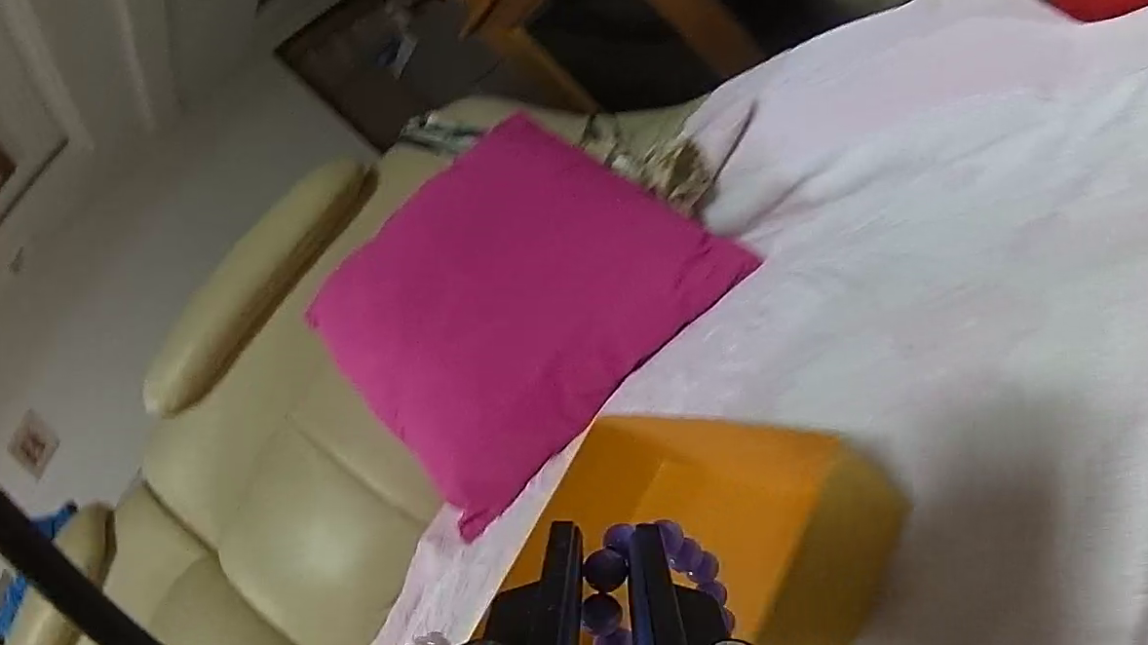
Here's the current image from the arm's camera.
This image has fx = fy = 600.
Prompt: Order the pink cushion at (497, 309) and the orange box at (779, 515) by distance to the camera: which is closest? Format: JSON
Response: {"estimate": "orange box"}

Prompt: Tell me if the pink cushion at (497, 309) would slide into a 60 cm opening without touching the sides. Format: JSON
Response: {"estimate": true}

